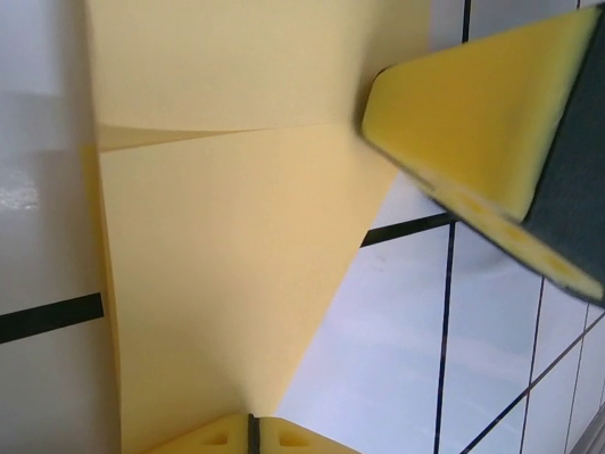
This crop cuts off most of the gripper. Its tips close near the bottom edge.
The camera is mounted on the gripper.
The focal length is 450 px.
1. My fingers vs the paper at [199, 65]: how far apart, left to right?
0.009 meters to the left
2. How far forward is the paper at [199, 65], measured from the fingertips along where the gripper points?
About 0.013 meters
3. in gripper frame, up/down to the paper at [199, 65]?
0.071 meters up
